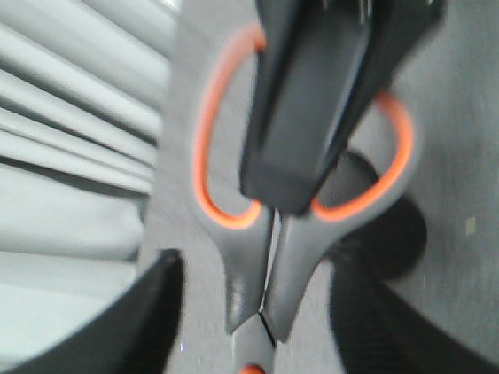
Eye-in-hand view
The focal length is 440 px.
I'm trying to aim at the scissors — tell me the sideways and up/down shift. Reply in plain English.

The move is 0.002 m to the right and 0.035 m down.

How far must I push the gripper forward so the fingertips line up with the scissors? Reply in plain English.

0.032 m along the approach axis.

